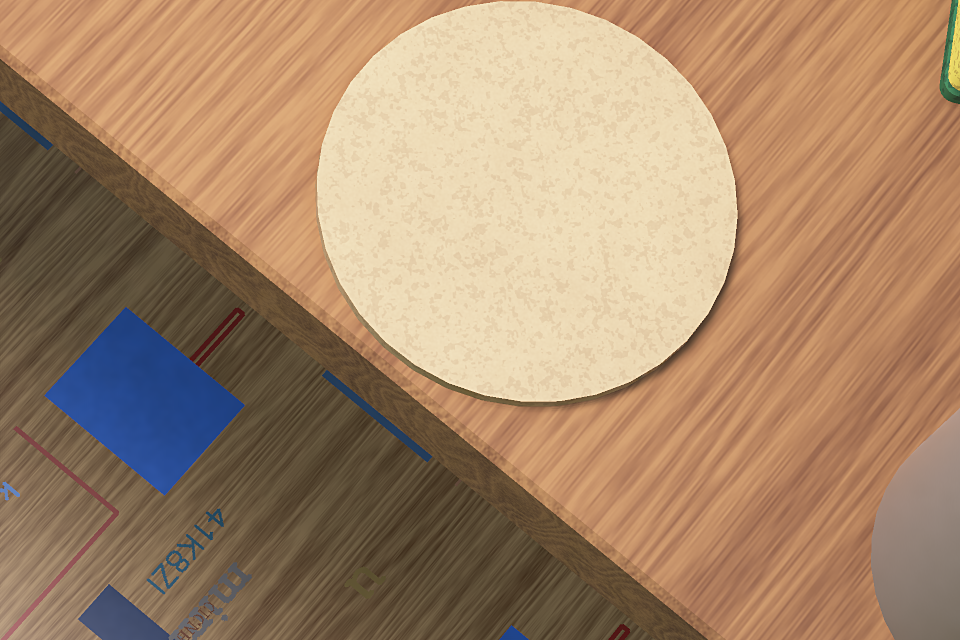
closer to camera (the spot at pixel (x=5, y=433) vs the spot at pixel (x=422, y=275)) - The spot at pixel (x=422, y=275).
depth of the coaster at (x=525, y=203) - 67.4 cm.
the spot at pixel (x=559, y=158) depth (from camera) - 67.8 cm.
